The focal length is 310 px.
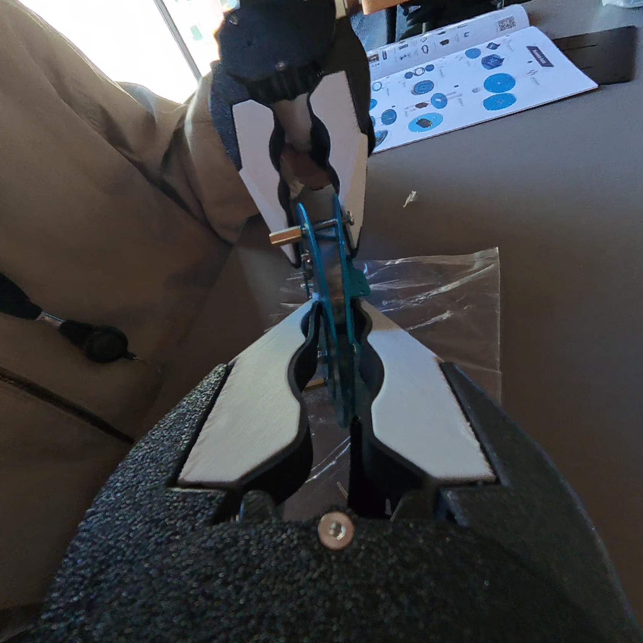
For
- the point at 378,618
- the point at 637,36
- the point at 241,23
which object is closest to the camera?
the point at 378,618

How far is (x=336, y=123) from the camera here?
0.181 meters

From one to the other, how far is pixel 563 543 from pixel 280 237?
0.147 m

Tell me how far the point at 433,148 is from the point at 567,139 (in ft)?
0.403

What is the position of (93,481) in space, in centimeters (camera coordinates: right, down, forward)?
(-17.4, 12.5, 24.5)

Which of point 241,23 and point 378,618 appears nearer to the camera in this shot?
point 378,618

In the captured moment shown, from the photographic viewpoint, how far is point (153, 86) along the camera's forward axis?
7.562 ft

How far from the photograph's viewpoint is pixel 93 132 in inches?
11.65

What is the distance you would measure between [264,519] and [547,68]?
20.37 inches

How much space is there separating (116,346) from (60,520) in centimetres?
13.0

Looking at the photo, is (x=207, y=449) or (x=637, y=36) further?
(x=637, y=36)

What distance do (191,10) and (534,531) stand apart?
363.2 cm

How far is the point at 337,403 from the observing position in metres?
0.145

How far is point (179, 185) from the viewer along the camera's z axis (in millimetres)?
361

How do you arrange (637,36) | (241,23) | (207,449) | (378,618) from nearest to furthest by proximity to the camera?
(378,618), (207,449), (241,23), (637,36)

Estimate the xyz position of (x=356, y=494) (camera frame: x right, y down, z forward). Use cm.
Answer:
(2.1, 9.6, 16.5)

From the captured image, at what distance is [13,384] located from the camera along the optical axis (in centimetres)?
22.5

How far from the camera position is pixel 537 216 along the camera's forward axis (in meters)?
0.237

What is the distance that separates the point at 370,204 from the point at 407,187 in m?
0.040

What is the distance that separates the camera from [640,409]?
0.470 ft

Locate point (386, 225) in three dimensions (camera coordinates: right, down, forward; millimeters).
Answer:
(63, -89, 290)

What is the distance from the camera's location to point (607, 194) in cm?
22.6
